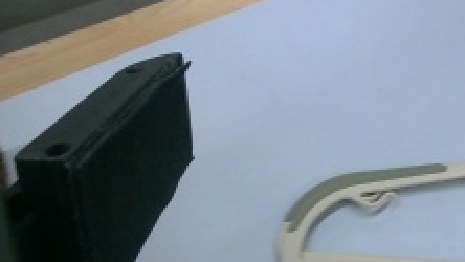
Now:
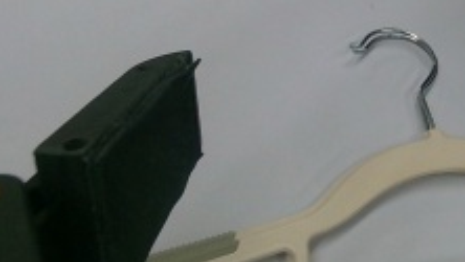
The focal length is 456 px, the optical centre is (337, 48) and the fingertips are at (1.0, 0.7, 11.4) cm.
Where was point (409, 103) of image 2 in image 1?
out of view
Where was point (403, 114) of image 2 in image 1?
out of view
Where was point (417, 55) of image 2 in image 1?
out of view
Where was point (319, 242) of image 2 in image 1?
out of view
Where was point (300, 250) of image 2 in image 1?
out of view
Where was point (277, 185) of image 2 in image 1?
[463, 144]
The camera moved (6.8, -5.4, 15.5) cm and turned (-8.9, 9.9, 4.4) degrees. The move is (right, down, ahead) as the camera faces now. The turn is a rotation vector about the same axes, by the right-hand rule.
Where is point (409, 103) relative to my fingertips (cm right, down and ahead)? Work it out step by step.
Same point in image 1: out of view, so can't triangulate
Estimated depth ≈ 26.4 cm
Right of the camera = (x - centre x) × depth / focal length = (409 - 337) × 26.4 / 456 = 4.2 cm
Down from the camera = (y - centre y) × depth / focal length = (103 - 48) × 26.4 / 456 = 3.2 cm
Offset = (right, down, depth) - fingertips = (4.2, 3.2, 26.4) - (1.0, 0.7, 11.4) = (3.2, 2.5, 15.0) cm
Between the fingers? no
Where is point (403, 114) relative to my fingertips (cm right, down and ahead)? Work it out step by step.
Same point in image 1: out of view, so can't triangulate
Estimated depth ≈ 25.8 cm
Right of the camera = (x - centre x) × depth / focal length = (403 - 337) × 25.8 / 456 = 3.7 cm
Down from the camera = (y - centre y) × depth / focal length = (114 - 48) × 25.8 / 456 = 3.7 cm
Offset = (right, down, depth) - fingertips = (3.7, 3.7, 25.8) - (1.0, 0.7, 11.4) = (2.7, 3.0, 14.4) cm
Between the fingers? no
